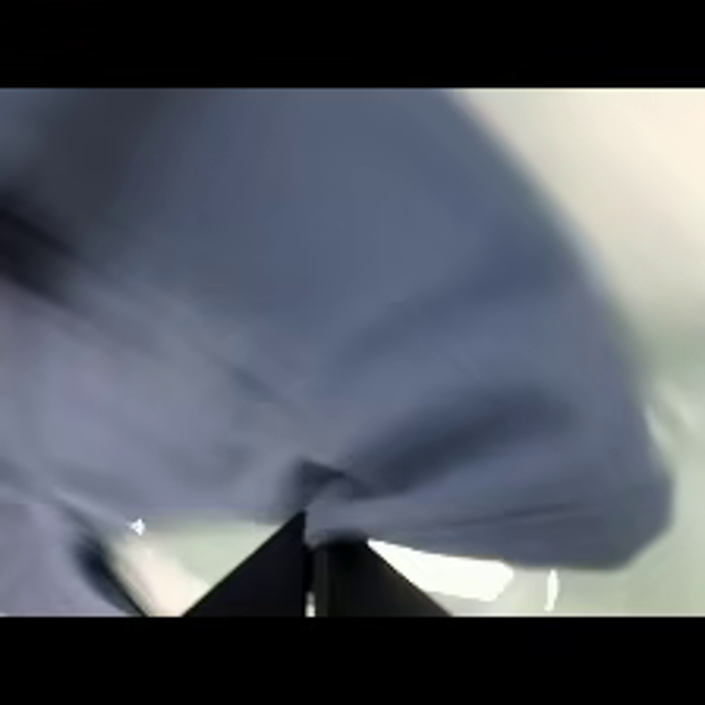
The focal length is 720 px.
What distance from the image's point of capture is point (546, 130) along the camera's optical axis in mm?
135

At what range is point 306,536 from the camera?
17.5 centimetres

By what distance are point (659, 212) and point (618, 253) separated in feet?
0.037

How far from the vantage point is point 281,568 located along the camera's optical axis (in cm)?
15.3

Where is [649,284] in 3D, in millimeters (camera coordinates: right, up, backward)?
(66, 20, -139)

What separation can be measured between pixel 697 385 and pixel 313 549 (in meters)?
0.090

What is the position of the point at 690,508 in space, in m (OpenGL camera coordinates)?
(0.084, -0.025, -0.157)

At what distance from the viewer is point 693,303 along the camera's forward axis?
0.442 feet

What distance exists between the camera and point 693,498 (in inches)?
6.13

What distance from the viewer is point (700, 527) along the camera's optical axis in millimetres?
158

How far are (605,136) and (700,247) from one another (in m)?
0.026

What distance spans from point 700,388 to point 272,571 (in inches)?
3.68

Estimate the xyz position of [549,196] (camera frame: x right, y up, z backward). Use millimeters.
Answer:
(48, 39, -143)

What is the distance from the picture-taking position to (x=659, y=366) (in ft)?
0.480

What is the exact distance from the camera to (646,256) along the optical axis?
136mm

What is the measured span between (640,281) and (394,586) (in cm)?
7.6

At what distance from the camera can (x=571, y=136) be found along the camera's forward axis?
13.3 centimetres
